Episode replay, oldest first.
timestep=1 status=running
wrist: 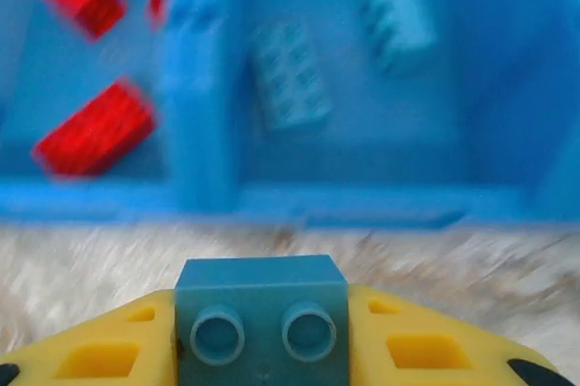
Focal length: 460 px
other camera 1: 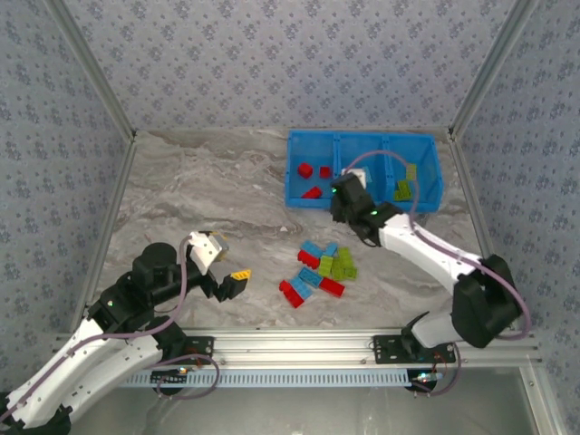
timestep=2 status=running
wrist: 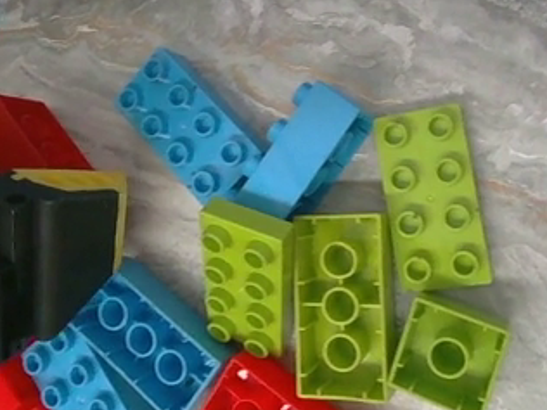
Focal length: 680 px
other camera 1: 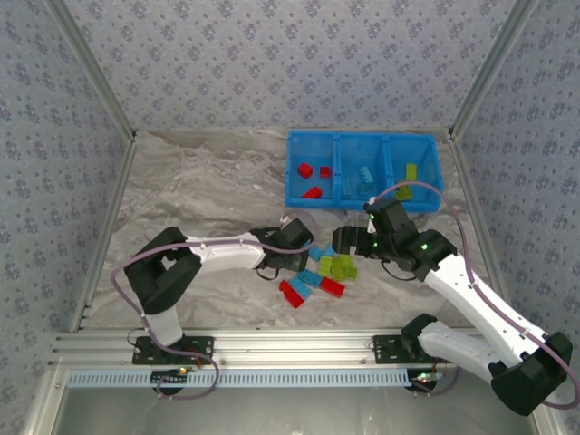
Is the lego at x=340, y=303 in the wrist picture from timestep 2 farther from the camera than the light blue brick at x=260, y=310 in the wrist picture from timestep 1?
yes
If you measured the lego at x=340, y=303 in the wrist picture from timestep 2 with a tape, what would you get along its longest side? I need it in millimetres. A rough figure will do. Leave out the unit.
63
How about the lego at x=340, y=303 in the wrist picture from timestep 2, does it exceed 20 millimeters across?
yes
